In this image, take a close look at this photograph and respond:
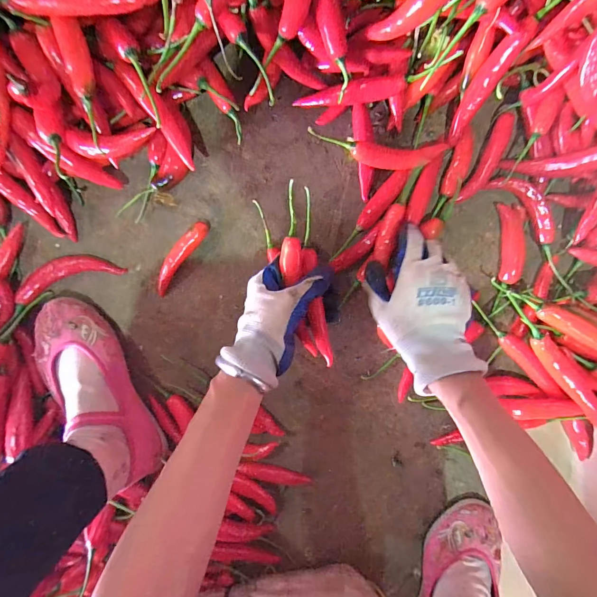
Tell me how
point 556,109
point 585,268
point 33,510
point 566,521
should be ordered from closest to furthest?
point 566,521 → point 33,510 → point 556,109 → point 585,268

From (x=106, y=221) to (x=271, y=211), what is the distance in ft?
0.627

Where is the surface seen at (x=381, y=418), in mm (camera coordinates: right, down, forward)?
(106, 153, 449)

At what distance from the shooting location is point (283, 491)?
0.457 meters

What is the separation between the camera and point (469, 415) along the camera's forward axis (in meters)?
0.293

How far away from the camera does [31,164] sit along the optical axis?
34.9cm

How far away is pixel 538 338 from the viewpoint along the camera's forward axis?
397 millimetres

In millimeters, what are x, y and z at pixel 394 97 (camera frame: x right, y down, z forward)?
(100, -208, 366)

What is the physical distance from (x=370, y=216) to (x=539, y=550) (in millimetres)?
326

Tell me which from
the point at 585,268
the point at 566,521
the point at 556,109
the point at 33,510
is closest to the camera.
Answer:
the point at 566,521

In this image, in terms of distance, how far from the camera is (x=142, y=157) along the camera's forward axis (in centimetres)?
39.3

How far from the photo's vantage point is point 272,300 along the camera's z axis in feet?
1.064

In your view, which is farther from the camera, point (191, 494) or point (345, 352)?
point (345, 352)

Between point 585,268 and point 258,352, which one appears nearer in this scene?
point 258,352

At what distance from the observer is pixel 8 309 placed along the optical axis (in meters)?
0.400

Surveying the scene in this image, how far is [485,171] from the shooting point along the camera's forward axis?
39.6 centimetres

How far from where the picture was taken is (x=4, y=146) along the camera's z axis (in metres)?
0.328

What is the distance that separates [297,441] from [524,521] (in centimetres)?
25.3

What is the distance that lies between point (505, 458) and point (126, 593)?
0.286m

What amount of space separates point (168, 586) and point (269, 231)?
328 mm

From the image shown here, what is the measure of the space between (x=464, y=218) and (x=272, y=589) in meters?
0.506

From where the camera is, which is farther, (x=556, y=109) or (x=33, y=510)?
(x=556, y=109)

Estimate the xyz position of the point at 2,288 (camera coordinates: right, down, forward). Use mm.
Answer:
(-332, -11, 395)
